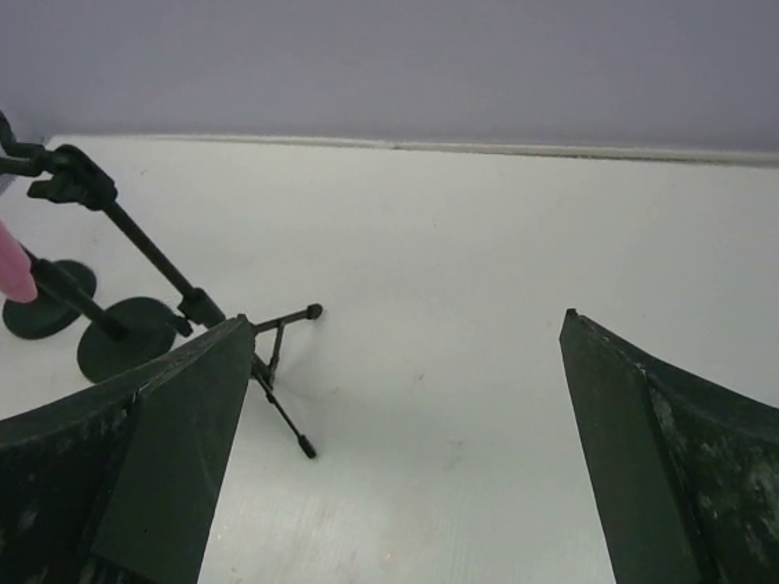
### I need the approach-axis distance from the fingertips to the pink microphone. A rough figure will do.
6in

### The pink microphone sits on which side of the fingers, left or right?
Left

